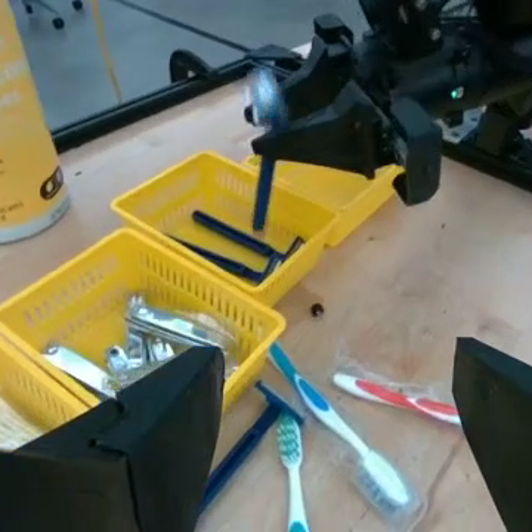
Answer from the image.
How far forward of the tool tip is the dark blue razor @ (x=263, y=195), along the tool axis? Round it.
23 cm
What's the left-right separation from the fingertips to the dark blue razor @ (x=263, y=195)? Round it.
left by 3 cm
